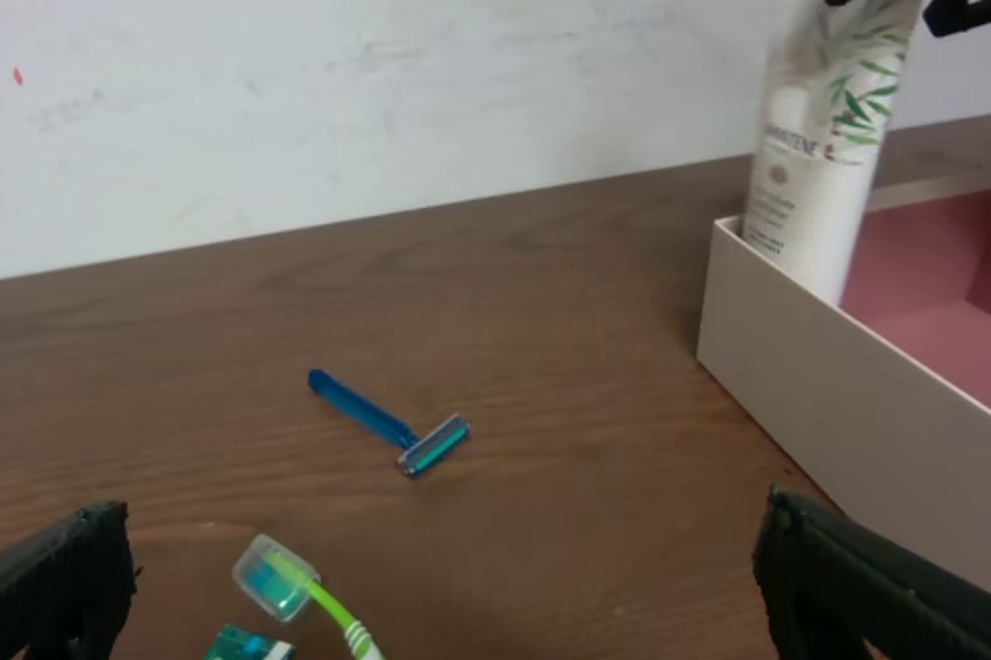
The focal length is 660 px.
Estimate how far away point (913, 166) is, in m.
0.60
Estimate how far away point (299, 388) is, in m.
0.41
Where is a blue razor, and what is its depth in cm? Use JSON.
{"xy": [428, 449], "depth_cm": 33.7}
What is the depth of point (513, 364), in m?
0.41
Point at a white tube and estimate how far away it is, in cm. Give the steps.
Location: (836, 61)
Opposite edges: (764, 109), (881, 141)
Apparent span = sqrt((881 - 764)^2 + (141 - 109)^2) = 121 px
Actual span ≈ 4.9 cm
Distance from the camera = focal length * actual span / apparent span = 660 * 4.9 / 121 = 26.7 cm
